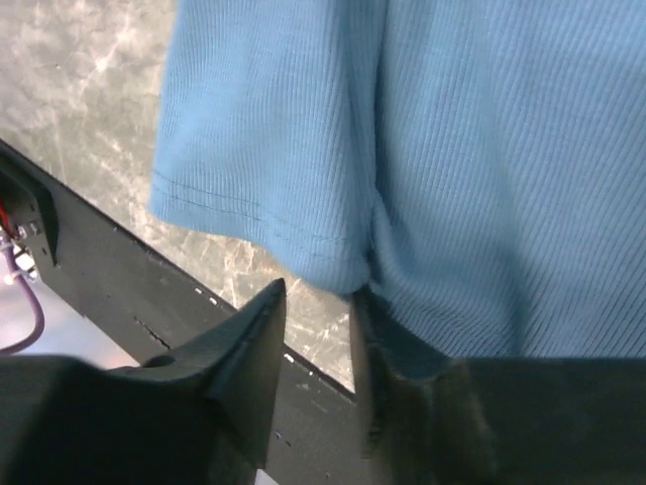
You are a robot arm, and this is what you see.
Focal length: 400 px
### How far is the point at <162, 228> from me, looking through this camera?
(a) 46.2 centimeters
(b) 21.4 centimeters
(b)

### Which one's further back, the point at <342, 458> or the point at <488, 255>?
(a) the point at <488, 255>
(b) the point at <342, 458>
(b)

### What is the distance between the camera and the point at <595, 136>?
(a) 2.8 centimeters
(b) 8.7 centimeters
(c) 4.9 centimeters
(b)

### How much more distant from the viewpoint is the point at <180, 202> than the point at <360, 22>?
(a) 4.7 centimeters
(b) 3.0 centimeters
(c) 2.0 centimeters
(a)

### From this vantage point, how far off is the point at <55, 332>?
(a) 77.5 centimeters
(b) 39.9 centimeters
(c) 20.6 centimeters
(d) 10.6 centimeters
(b)

